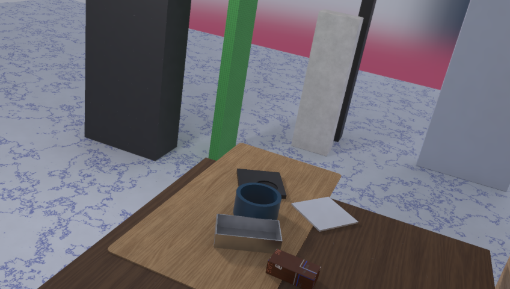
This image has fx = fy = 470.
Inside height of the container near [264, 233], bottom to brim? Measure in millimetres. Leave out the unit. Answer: 27
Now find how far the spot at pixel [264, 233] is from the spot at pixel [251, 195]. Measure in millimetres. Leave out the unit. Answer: 108
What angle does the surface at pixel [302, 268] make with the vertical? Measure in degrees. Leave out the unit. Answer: 90
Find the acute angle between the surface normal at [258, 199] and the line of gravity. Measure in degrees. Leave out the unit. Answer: 90
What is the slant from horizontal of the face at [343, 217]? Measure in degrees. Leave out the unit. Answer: 0
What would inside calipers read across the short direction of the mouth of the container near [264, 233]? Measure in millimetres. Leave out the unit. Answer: 62
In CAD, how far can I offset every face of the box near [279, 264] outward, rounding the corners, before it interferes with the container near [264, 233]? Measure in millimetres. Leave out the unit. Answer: 19
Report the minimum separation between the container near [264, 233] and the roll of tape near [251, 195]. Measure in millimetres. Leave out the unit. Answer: 12
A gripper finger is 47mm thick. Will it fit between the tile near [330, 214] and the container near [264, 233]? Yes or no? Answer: Yes.
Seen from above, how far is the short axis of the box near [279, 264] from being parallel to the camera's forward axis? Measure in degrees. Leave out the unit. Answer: 24
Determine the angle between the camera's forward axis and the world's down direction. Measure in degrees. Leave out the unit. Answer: 66
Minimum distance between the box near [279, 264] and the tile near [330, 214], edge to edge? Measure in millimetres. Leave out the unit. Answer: 140
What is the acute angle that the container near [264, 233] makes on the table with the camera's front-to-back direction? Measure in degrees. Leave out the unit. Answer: 84
